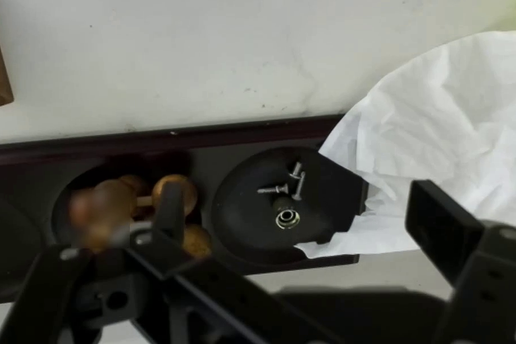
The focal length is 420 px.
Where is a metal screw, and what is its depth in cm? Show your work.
Position in the image: (278, 189)
Endpoints: (261, 193), (288, 188)
Size in the image = sqrt((288 - 261)^2 + (193 - 188)^2) = 27 px
Real size ≈ 1.7 cm
Distance from the camera = focal length * real size / size in the image = 420 * 1.7 / 27 = 26.4 cm
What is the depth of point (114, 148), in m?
0.231
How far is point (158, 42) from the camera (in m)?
0.214
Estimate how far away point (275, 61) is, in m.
0.225
